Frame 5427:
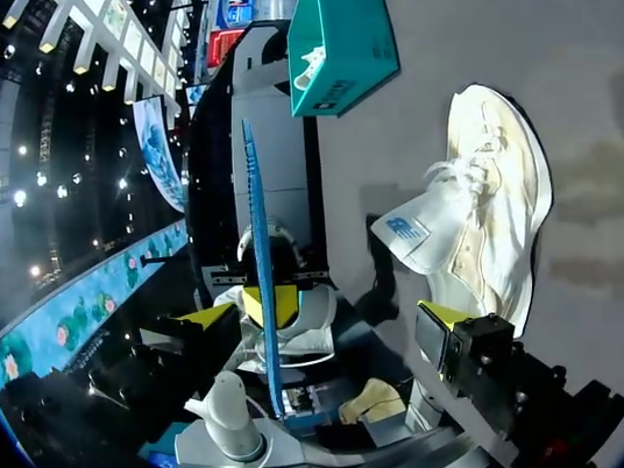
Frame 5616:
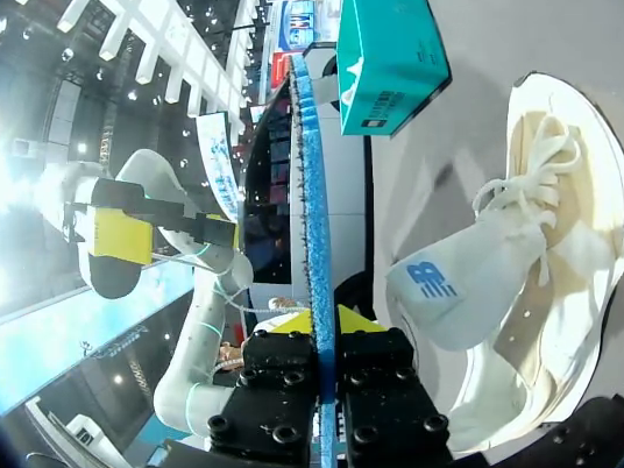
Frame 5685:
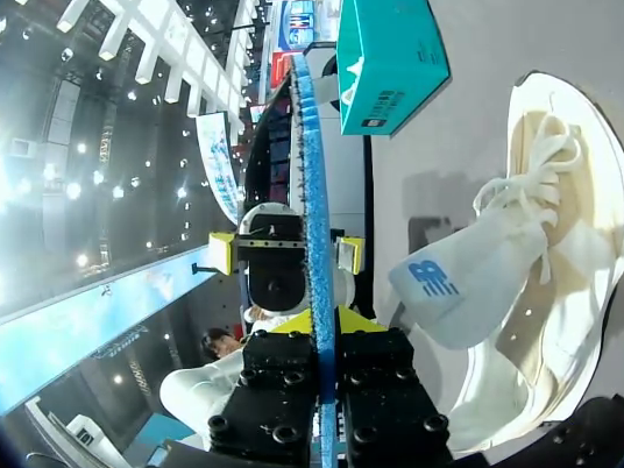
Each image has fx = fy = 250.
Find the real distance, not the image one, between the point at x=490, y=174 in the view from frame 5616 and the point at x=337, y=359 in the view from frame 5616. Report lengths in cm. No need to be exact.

approximately 28 cm

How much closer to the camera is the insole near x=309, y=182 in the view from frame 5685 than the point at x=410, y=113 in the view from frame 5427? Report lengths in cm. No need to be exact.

27 cm

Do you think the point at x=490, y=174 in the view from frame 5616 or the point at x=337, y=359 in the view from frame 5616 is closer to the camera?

the point at x=337, y=359 in the view from frame 5616

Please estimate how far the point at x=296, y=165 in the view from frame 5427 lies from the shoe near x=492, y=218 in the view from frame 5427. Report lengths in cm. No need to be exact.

approximately 251 cm

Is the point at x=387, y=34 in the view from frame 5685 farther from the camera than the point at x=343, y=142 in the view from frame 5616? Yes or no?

no

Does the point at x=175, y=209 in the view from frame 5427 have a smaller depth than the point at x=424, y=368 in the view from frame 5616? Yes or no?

no

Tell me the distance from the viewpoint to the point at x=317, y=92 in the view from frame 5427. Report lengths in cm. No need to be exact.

approximately 47 cm

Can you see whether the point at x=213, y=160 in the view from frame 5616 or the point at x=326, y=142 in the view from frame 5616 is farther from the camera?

the point at x=213, y=160 in the view from frame 5616

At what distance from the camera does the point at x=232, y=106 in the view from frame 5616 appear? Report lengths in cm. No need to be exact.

approximately 644 cm

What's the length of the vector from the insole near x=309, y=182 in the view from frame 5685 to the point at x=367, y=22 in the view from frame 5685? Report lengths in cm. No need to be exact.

approximately 36 cm

